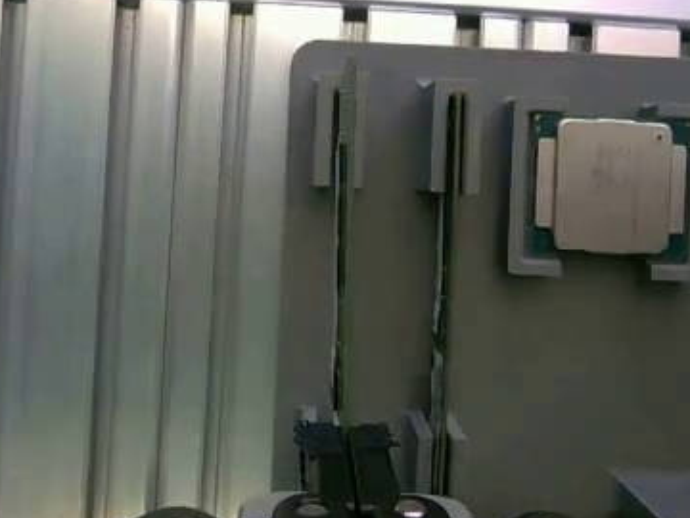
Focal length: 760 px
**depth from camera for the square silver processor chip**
24.2 cm

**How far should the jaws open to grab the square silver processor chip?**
4.4 cm

